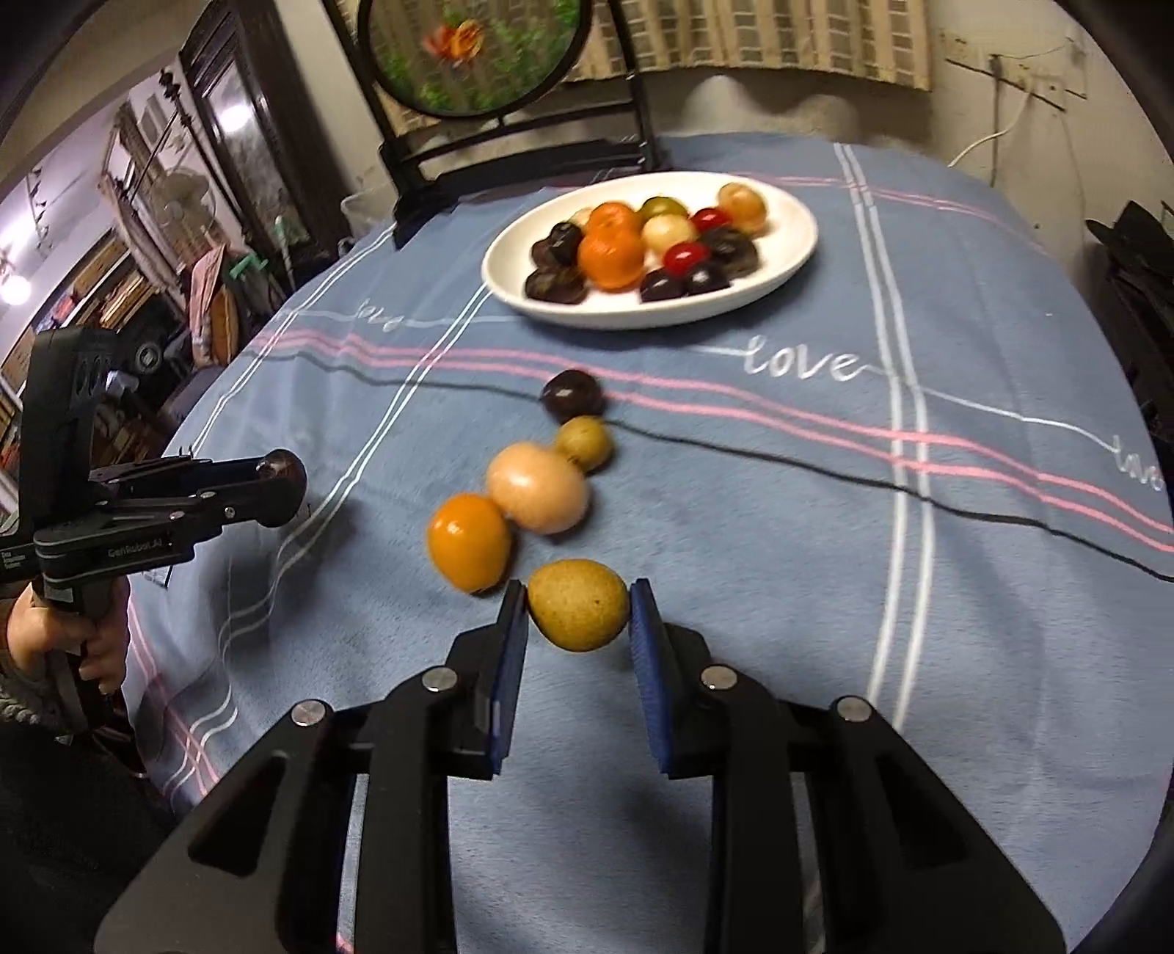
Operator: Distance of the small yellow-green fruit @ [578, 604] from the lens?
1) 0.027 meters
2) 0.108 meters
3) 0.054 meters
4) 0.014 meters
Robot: 2) 0.108 meters
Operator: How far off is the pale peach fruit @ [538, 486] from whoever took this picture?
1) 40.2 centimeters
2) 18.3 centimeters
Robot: 2) 18.3 centimeters
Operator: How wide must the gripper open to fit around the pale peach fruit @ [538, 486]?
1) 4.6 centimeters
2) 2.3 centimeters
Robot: 1) 4.6 centimeters
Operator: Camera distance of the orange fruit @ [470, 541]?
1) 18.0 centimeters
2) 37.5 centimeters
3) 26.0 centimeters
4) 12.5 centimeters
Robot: 1) 18.0 centimeters
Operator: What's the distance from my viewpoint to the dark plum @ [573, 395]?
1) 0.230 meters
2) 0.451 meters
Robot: 1) 0.230 meters
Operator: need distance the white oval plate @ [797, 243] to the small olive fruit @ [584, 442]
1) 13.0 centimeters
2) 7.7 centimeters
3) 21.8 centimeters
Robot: 3) 21.8 centimeters
